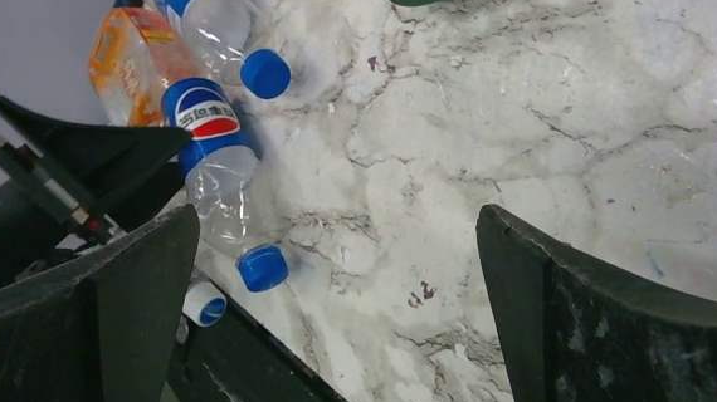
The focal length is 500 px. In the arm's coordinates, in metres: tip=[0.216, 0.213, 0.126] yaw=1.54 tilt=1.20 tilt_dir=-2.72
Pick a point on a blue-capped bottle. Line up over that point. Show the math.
Blue-capped bottle: pixel (215, 21)
Going straight down, the gripper lands at: (526, 213)
Gap right in the image ≈ -0.199 m
Gap up in the image ≈ 0.138 m
Image right, in the arm's axes = (cos(yaw), sin(yaw)) = (cos(1.54), sin(1.54)) = (0.031, 1.000)
Image up, in the arm's axes = (-sin(yaw), cos(yaw)) = (-1.000, 0.031)
Move = gap right × image right + gap up × image up = -0.199 × (0.031, 1.000) + 0.138 × (-1.000, 0.031) = (-0.144, -0.195) m
Target = tip + move = (0.216, 0.213) + (-0.144, -0.195) = (0.072, 0.018) m
Length of the move = √((-0.144)² + (-0.195)²) = 0.242 m
Lined up already (within 0.02 m)? 0.242 ≥ 0.02, so no
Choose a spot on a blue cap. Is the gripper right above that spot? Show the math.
Blue cap: pixel (266, 76)
Going straight down, the gripper lands at: (526, 213)
Gap right in the image ≈ -0.156 m
Gap up in the image ≈ 0.091 m
Image right, in the arm's axes = (cos(yaw), sin(yaw)) = (cos(1.54), sin(1.54)) = (0.031, 1.000)
Image up, in the arm's axes = (-sin(yaw), cos(yaw)) = (-1.000, 0.031)
Move = gap right × image right + gap up × image up = -0.156 × (0.031, 1.000) + 0.091 × (-1.000, 0.031) = (-0.096, -0.153) m
Target = tip + move = (0.216, 0.213) + (-0.096, -0.153) = (0.120, 0.060) m
Length of the move = √((-0.096)² + (-0.153)²) = 0.181 m
Lined up (within 0.02 m)? 0.181 ≥ 0.02, so no
